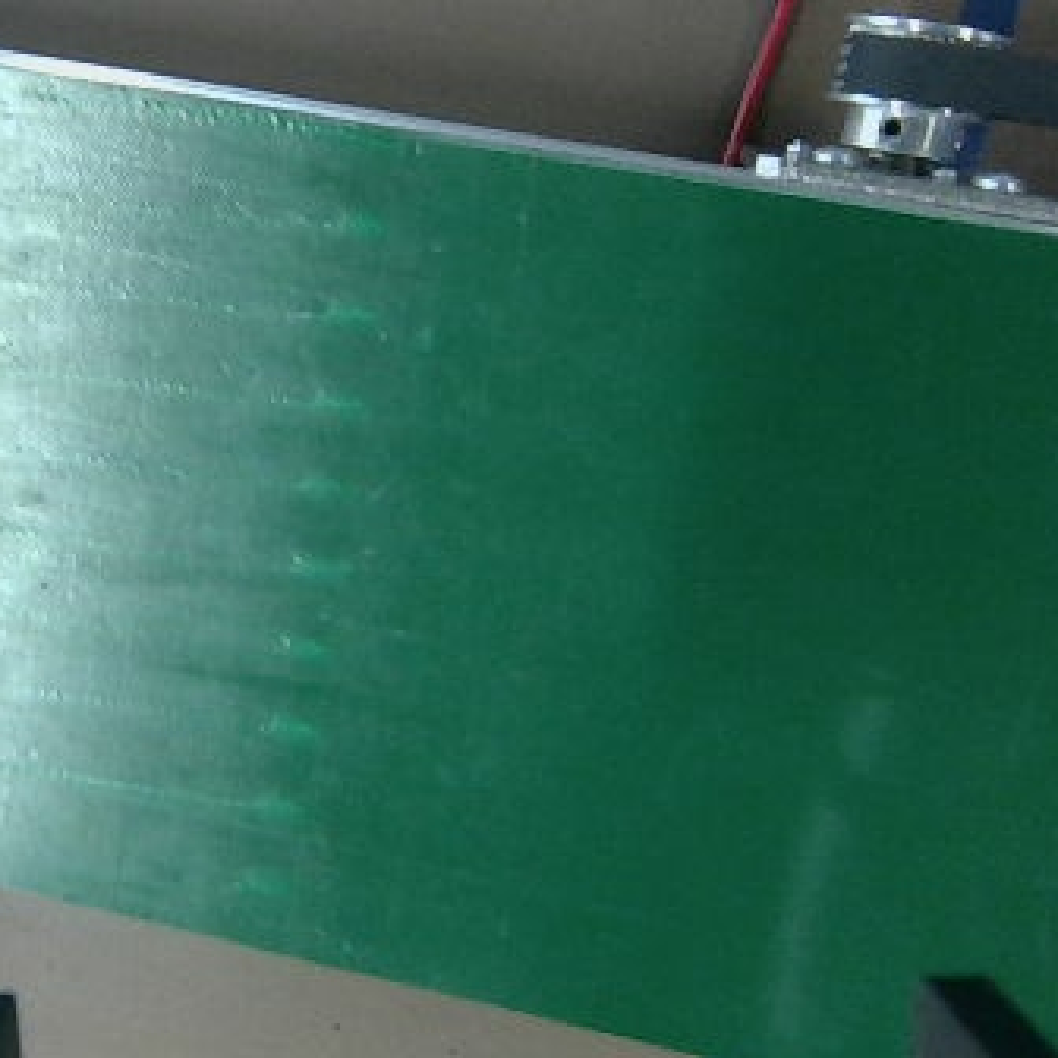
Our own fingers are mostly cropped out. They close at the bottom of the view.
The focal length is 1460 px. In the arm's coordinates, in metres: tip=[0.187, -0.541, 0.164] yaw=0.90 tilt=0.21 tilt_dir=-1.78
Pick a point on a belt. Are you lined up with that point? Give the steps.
Belt: at (275, 514)
Spot straight below the gripper: (519, 718)
Gap right in the image ≈ -0.042 m
Gap up in the image ≈ 0.035 m
Image right, in the arm's axes = (cos(yaw), sin(yaw)) = (cos(0.90), sin(0.90)) = (0.622, 0.783)
Image up, in the arm's axes = (-sin(yaw), cos(yaw)) = (-0.783, 0.622)
Move = gap right × image right + gap up × image up = -0.042 × (0.622, 0.783) + 0.035 × (-0.783, 0.622) = (-0.054, -0.011) m
Goal = tip + move = (0.187, -0.541) + (-0.054, -0.011) = (0.133, -0.552) m
Distance to move = √((-0.054)² + (-0.011)²) = 0.055 m
Lined up (within 0.02 m)? 0.055 ≥ 0.02, so no
